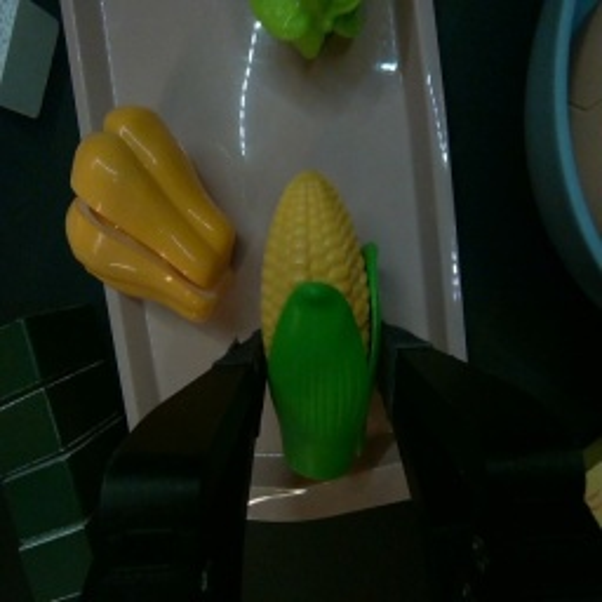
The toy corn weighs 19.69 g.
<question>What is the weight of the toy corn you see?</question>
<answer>19.69 g</answer>
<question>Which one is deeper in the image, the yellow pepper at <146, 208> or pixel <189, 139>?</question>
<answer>pixel <189, 139></answer>
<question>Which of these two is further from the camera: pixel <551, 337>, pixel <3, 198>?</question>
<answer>pixel <3, 198></answer>
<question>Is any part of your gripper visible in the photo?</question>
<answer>Yes, its dark fingers can be seen near the bottom.</answer>
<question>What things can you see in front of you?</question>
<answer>Toy corn, a yellow pepper, a bright green item, a pale tray, a blue rounded container, dark green blocky shapes and a grey block.</answer>
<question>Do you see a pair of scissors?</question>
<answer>No, no scissors.</answer>
